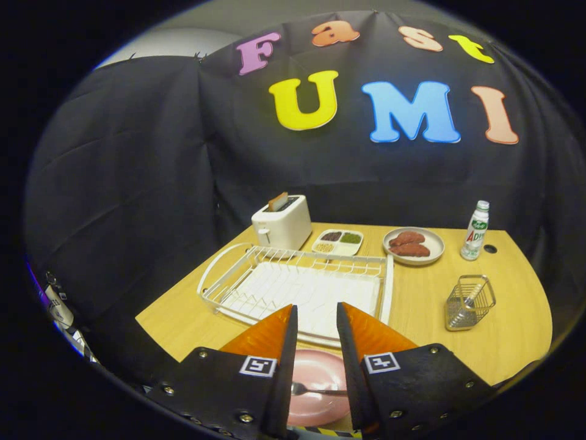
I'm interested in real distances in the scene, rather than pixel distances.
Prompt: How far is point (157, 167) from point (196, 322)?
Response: 0.769 m

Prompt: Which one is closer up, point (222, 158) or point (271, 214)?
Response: point (271, 214)

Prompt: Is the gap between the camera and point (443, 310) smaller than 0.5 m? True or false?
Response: true

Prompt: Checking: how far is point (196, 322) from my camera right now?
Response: 0.402 m

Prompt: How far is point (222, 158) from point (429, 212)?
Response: 1.010 m

